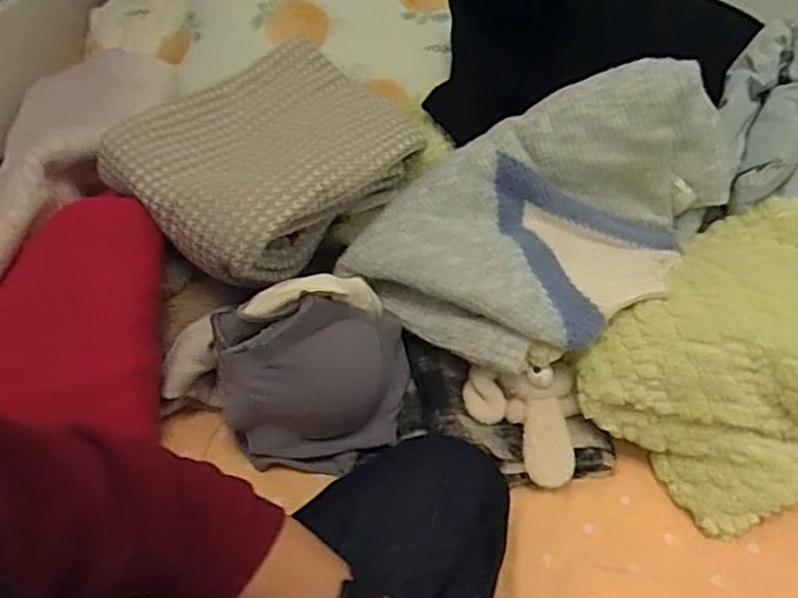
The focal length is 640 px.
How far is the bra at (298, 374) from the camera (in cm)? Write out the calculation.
Edges: (216, 378), (410, 378)
Physical size ≈ 20.3 cm
Size in pixels = 410 − 216 = 194 px
Depth = focal length × physical size ÷ size in pixels = 640 × 20.3 ÷ 194 = 67.0 cm
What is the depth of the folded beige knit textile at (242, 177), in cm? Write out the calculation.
Edges: (166, 238), (349, 76)
Physical size ≈ 28.0 cm
Size in pixels = √((349 − 166)² + (238 − 76)²) = 244 px
Depth = focal length × physical size ÷ size in pixels = 640 × 28.0 ÷ 244 = 73.4 cm
